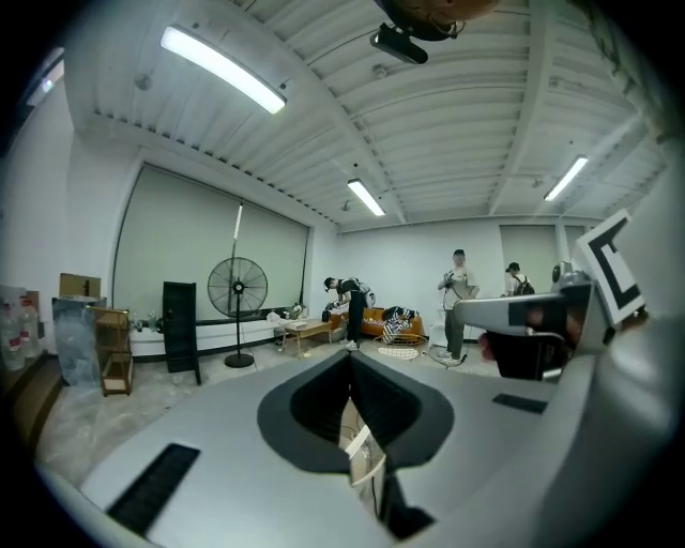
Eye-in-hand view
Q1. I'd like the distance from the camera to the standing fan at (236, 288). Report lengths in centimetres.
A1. Approx. 181.2 cm.

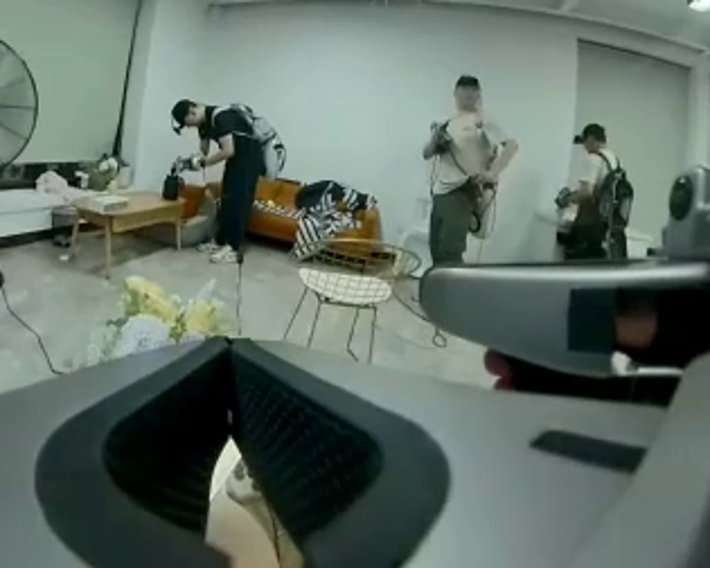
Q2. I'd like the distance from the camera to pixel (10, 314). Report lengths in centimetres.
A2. Approx. 111.1 cm.

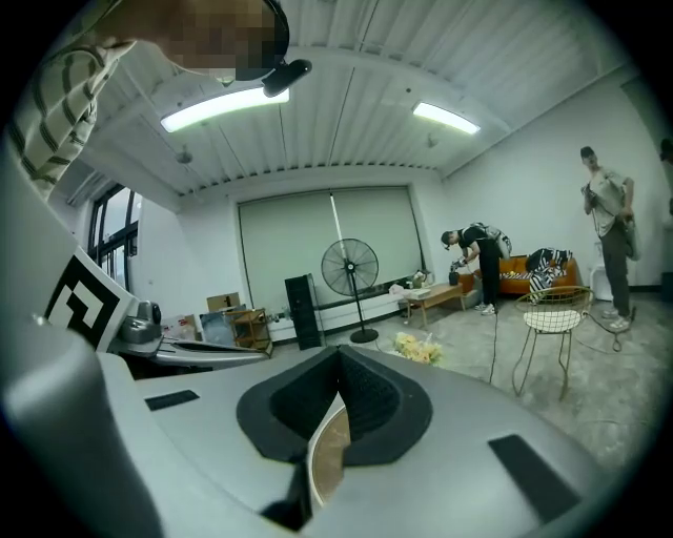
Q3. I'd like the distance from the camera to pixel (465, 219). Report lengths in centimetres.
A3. Approx. 279.6 cm.

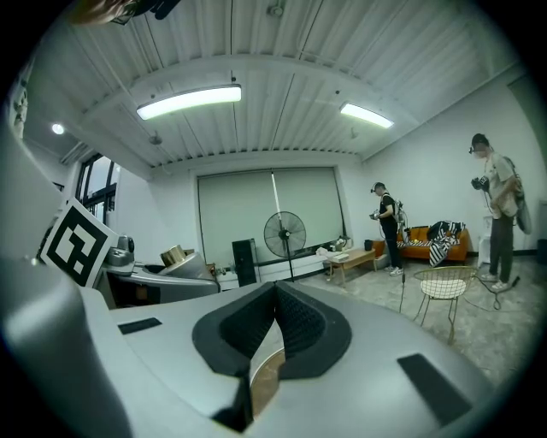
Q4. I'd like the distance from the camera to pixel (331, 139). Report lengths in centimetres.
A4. Approx. 246.0 cm.

